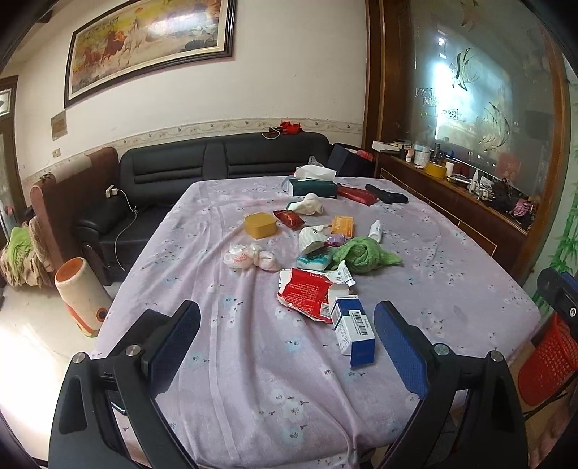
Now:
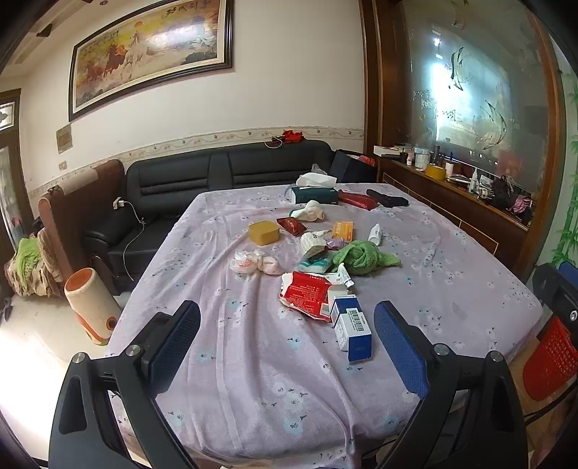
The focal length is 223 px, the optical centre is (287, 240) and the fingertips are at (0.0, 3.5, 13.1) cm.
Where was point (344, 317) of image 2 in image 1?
[346, 319]
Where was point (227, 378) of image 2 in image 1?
[221, 384]
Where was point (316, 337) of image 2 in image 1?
[316, 339]
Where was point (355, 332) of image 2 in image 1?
[358, 336]
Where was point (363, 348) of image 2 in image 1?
[366, 353]
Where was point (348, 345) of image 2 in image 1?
[351, 349]
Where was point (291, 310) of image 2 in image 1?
[289, 310]
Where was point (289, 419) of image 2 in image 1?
[289, 428]
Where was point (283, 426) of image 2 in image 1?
[282, 436]
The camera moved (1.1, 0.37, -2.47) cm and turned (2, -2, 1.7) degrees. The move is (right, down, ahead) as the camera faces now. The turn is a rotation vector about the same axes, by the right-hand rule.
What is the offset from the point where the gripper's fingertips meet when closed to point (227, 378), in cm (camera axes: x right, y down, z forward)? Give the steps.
Match in image 1: (221, 384)
Lens distortion: too large to triangulate
Estimated depth ≈ 23.1 cm
Right of the camera ≈ -7.5 cm
Down from the camera ≈ 17.2 cm
Offset = (right, down, depth) - fingertips = (-7.5, 17.2, 23.1) - (0.0, 3.5, 13.1) = (-7.5, 13.7, 10.0) cm
Between the fingers? no
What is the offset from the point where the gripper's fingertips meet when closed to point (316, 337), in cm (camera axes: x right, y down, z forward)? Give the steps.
Match in image 1: (316, 339)
Lens distortion: small
Without the rotation = (316, 339) rotated by (-2, 2, -1.7) degrees = (328, 348)
Shift in x = 328 - 316 = 12 px
Pixels from centre = 328 - 287 = 41 px
Depth = (focal length · move right - pixels from centre · move ahead) / shift = (223 · 1.1 - 41 · (-2.47)) / 12 = (245.3 - (-101.27)) / 12 = 346.57 / 12 = 28.9 cm
Right of the camera ≈ 4.0 cm
Down from the camera ≈ 13.5 cm
Offset = (right, down, depth) - fingertips = (4.0, 13.5, 28.9) - (0.0, 3.5, 13.1) = (4.0, 10.0, 15.8) cm
Between the fingers? no
